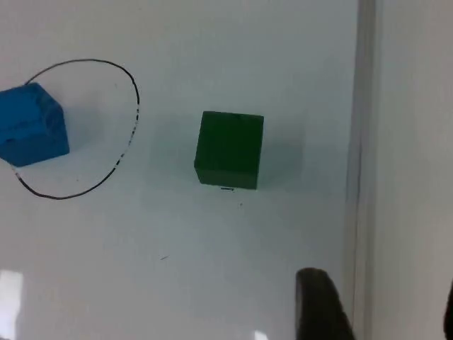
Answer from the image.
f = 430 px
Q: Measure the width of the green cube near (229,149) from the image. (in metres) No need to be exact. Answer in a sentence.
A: The width across the green cube near (229,149) works out to 0.05 m.
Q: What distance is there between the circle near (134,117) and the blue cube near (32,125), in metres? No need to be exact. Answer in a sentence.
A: Taking depth into account, the circle near (134,117) and the blue cube near (32,125) are 0.09 m apart.
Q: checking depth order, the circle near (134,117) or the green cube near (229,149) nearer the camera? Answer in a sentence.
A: Out of the circle near (134,117) and the green cube near (229,149), closest to the camera is the green cube.
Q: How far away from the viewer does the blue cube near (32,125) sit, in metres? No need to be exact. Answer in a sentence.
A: The blue cube near (32,125) lies at roughly 0.35 m from the camera.
